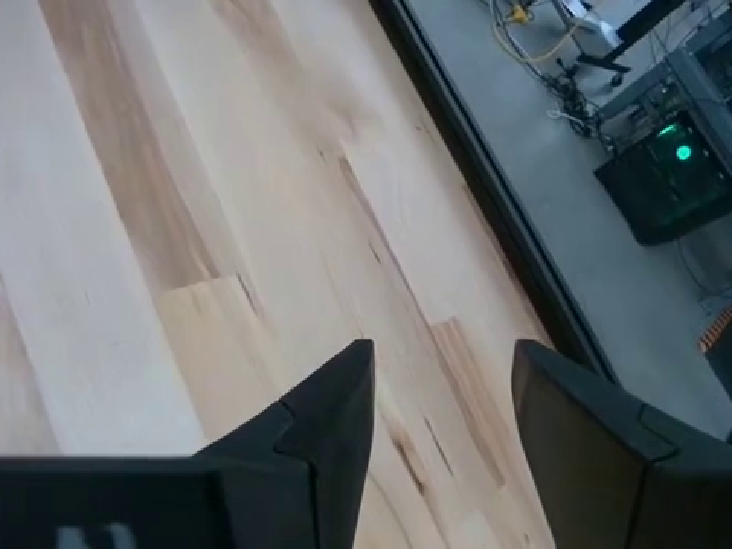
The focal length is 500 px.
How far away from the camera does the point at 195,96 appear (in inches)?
10.15

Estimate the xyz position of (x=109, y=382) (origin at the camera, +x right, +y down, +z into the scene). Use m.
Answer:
(-0.092, 0.039, 0.183)

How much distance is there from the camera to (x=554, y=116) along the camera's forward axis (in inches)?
94.45

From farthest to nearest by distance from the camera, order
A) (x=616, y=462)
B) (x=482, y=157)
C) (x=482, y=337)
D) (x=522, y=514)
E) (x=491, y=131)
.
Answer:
1. (x=491, y=131)
2. (x=482, y=157)
3. (x=482, y=337)
4. (x=522, y=514)
5. (x=616, y=462)

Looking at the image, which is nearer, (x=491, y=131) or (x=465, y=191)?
(x=465, y=191)

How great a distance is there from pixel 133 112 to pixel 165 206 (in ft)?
0.166

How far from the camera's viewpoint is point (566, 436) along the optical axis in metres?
0.075

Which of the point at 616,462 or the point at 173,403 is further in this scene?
the point at 173,403

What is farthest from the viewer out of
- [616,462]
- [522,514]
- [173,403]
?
[522,514]

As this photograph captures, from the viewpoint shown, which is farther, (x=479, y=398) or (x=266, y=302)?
(x=479, y=398)

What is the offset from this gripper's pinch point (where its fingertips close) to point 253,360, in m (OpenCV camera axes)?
(-0.065, 0.018, 0.106)

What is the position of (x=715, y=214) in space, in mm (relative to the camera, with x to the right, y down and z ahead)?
(1559, -269, 2091)

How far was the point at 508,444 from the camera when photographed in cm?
26.5

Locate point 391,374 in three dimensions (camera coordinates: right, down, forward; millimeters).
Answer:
(13, 50, 247)

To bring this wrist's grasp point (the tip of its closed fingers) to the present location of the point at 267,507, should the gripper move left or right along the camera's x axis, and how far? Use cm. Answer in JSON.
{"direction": "left", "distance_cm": 2.7}

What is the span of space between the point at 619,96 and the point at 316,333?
2875 mm

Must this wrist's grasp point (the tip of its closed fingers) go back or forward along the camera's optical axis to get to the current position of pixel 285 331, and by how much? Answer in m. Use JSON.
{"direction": "forward", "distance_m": 0.120}

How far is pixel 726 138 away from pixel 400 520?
8.192ft

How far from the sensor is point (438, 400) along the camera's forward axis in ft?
0.835

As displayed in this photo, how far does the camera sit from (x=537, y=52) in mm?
2616

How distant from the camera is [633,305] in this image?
2.026m

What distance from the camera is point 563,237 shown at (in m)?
1.959

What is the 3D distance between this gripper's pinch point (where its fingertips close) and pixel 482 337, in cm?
19.2

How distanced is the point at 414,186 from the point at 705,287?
2818mm

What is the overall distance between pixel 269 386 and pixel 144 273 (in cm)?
6.8

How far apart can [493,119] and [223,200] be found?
202.8 cm

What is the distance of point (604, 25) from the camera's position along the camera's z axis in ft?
9.429
